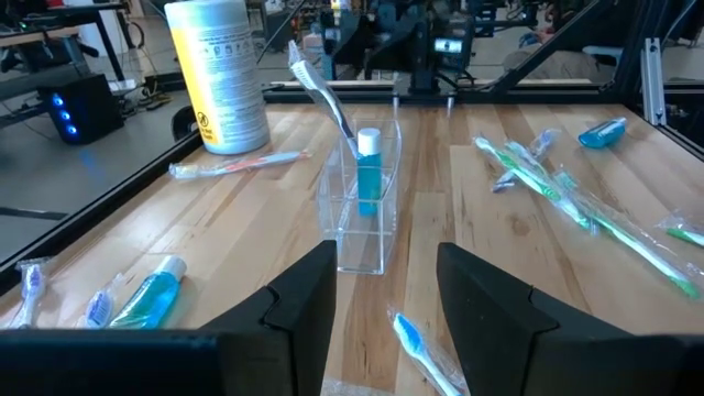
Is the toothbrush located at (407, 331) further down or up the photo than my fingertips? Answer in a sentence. In the photo, the toothbrush located at (407, 331) appears further down.
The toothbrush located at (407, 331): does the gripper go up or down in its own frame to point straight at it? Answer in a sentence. To aim directly at the toothbrush located at (407, 331), the end effector must shift, in its own frame, down.
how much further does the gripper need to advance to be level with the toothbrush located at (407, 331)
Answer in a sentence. Ignoring sideways offset, the toothbrush located at (407, 331) is ahead of the fingertips along the gripper's pointing direction by 101 mm.
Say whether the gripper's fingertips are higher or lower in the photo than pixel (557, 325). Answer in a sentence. The gripper's fingertips are higher in the photo.
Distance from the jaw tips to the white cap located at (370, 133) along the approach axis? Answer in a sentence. In the pointing direction, the distance still to close between the jaws and the white cap located at (370, 133) is 266 mm.
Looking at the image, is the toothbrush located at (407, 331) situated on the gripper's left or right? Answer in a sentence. Compared with the jaws, the toothbrush located at (407, 331) is off to the right.
